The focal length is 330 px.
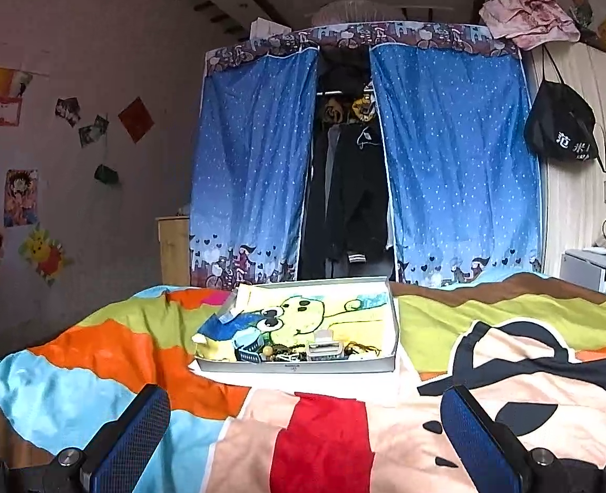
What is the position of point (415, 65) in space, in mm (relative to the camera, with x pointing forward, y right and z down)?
(1224, 488, -825)

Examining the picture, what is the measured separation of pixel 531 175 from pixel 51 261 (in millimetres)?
2774

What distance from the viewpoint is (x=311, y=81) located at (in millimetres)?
1360

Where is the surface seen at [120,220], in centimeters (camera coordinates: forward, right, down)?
(235.6, -148.1, -26.2)

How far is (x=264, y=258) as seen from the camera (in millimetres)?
1499

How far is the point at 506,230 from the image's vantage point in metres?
1.110

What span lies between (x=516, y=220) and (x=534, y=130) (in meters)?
0.404

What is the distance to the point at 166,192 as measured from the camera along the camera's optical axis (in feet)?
9.328

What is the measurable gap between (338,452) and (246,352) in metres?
0.233

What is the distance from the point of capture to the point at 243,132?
4.909ft

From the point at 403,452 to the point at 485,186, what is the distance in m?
1.168

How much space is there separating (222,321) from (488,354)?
1.731 feet

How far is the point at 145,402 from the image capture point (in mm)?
84

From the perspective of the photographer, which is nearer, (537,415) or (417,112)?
(537,415)

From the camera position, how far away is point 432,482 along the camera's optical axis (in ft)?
0.803

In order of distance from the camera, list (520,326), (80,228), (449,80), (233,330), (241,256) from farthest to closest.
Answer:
(80,228) → (241,256) → (449,80) → (233,330) → (520,326)

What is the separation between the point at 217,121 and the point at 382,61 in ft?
2.820

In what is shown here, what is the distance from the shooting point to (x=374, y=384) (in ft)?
1.527

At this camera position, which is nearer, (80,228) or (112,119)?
(80,228)

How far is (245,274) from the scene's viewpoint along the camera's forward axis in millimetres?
1545

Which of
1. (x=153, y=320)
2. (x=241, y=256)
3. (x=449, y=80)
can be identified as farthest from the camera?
(x=241, y=256)

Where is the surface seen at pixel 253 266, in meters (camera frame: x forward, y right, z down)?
(1.526, -0.233, 0.090)

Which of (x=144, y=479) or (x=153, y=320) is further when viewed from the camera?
(x=153, y=320)
